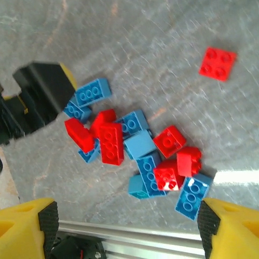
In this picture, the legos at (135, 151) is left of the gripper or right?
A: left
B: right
B

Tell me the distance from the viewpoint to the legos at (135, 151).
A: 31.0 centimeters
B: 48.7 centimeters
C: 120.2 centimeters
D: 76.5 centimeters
A

